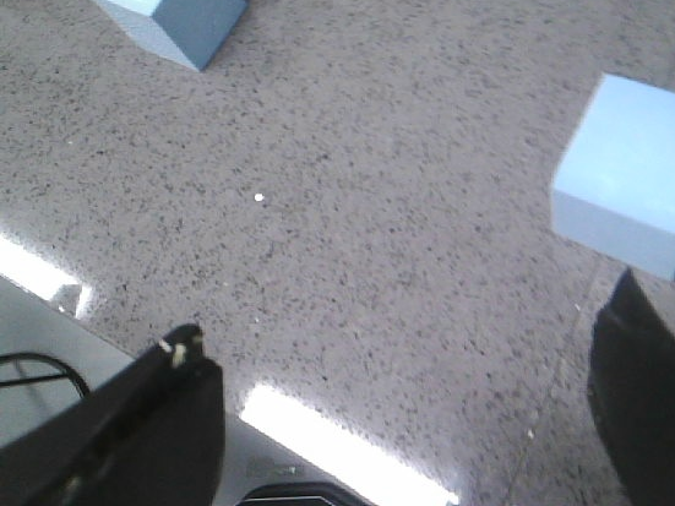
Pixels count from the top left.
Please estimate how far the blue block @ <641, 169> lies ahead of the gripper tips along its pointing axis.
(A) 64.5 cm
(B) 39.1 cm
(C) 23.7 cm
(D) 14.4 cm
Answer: D
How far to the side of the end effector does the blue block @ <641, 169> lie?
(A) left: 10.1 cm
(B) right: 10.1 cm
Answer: B
